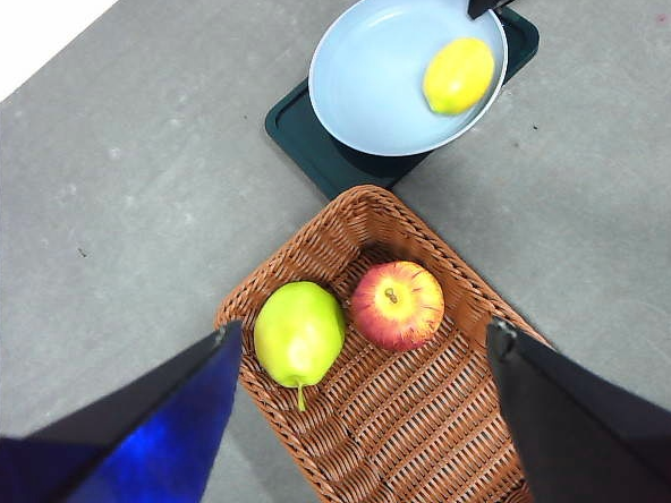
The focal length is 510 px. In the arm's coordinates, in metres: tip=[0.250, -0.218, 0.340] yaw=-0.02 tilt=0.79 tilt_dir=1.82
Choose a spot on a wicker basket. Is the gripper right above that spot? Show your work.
Wicker basket: at (448, 435)
Going straight down, the gripper lands at: (470, 410)
Error right in the picture ≈ -0.019 m
Error up in the picture ≈ -0.018 m
Picture right, in the arm's axes = (cos(yaw), sin(yaw)) = (cos(-0.02), sin(-0.02)) = (1.000, -0.020)
Picture up, in the arm's axes = (-sin(yaw), cos(yaw)) = (0.020, 1.000)
Move = error right × picture right + error up × picture up = -0.019 × (1.000, -0.020) + (-0.018) × (0.020, 1.000) = (-0.019, -0.018) m
Goal = tip + move = (0.250, -0.218) + (-0.019, -0.018) = (0.231, -0.236) m
Length of the move = √((-0.019)² + (-0.018)²) = 0.026 m
Lined up (within 0.02 m)? 0.026 ≥ 0.02, so no
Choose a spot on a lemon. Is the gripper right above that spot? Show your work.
Lemon: at (459, 75)
Going straight down, the gripper lands at: (470, 410)
Error right in the picture ≈ 0.019 m (as if seen from straight overhead; perspective puts the point's pixel left of the landing spot)
Error up in the picture ≈ 0.296 m
Picture right, in the arm's axes = (cos(yaw), sin(yaw)) = (cos(-0.02), sin(-0.02)) = (1.000, -0.020)
Picture up, in the arm's axes = (-sin(yaw), cos(yaw)) = (0.020, 1.000)
Move = error right × picture right + error up × picture up = 0.019 × (1.000, -0.020) + 0.296 × (0.020, 1.000) = (0.025, 0.296) m
Goal = tip + move = (0.250, -0.218) + (0.025, 0.296) = (0.275, 0.078) m
Length of the move = √(0.025² + 0.296²) = 0.297 m
Lined up (within 0.02 m)? 0.297 ≥ 0.02, so no
